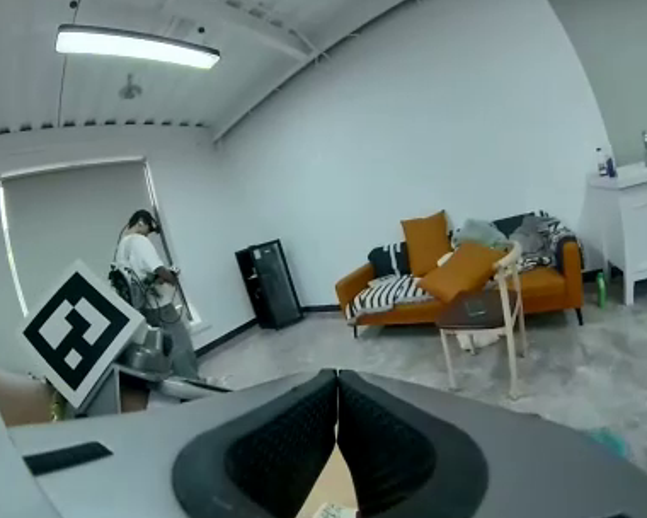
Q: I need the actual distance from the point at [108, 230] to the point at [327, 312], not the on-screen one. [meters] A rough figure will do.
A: 2.7 metres
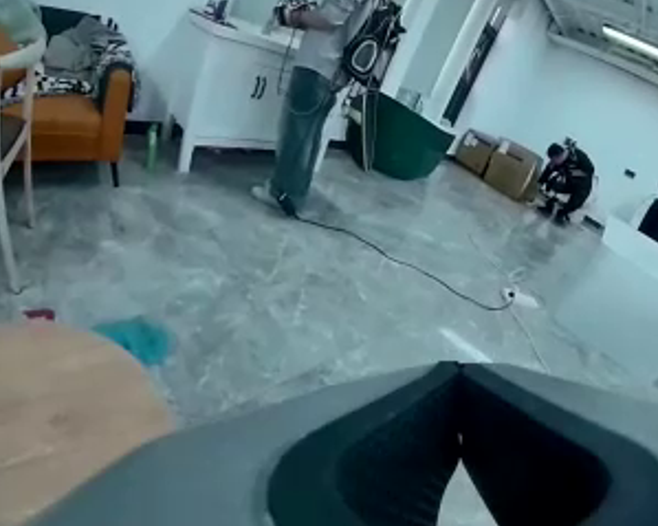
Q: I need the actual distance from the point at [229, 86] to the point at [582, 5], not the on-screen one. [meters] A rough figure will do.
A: 4.2 metres
